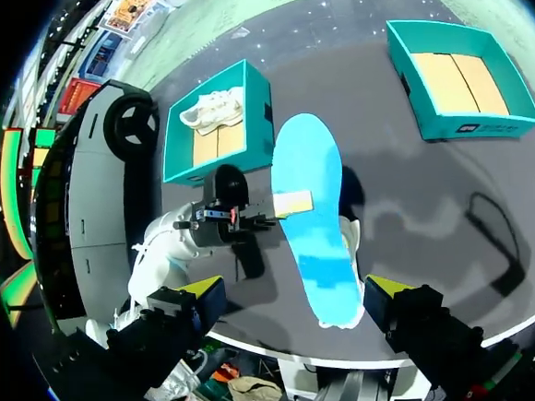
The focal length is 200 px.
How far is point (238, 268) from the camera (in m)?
0.59
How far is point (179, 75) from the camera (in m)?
2.11
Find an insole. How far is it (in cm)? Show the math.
Pixel: (305, 160)
Edges: (281, 226), (338, 218)
Size in pixels = sqrt((338 - 281)^2 + (226 - 218)^2) = 58 px
True size: about 6.4 cm
Distance = focal length * true size / size in pixels = 200 * 6.4 / 58 = 22.1 cm
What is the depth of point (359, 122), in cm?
44.2
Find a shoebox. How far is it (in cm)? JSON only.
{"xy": [246, 142], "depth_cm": 40.8}
